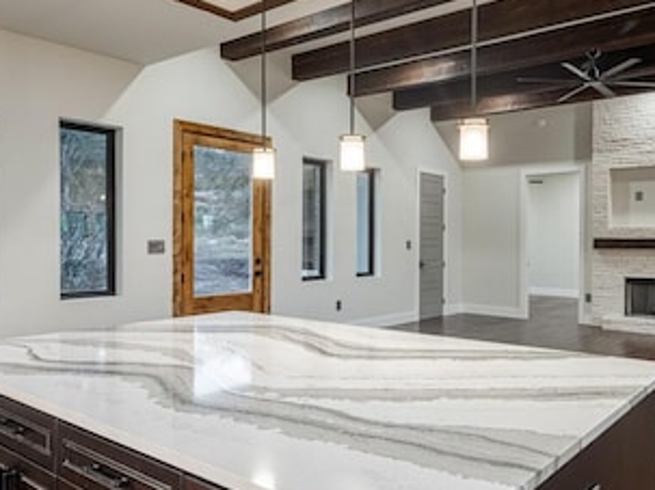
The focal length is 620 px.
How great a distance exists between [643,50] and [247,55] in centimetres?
391

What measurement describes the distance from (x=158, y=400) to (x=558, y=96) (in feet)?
21.7

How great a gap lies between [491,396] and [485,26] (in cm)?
387

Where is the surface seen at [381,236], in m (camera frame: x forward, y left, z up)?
(8.20, -0.75, 0.11)

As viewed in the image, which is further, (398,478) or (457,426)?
(457,426)

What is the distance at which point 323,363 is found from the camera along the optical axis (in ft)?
6.84

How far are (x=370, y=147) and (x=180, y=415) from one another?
22.2ft

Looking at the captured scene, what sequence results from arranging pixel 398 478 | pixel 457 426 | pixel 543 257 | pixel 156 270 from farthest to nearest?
pixel 543 257 > pixel 156 270 > pixel 457 426 > pixel 398 478

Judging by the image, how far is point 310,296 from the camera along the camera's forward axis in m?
7.23

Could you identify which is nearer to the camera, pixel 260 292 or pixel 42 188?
pixel 42 188

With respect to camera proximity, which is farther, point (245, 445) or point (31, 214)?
point (31, 214)

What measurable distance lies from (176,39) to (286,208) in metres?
2.52

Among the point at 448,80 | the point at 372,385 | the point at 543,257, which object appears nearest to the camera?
the point at 372,385

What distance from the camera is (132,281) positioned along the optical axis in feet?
18.3

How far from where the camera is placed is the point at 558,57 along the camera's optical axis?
5433 mm

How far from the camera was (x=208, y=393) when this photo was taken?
173cm

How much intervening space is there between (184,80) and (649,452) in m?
5.18

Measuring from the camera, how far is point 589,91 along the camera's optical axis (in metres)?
6.87

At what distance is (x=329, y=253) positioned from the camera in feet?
24.4

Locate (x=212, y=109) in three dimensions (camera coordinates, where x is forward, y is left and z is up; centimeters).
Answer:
(620, 108, 132)

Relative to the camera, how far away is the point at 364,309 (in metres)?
7.93

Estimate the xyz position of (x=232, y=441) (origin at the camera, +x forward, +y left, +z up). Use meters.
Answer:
(1.34, 0.19, -0.42)

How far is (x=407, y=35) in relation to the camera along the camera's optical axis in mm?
5441
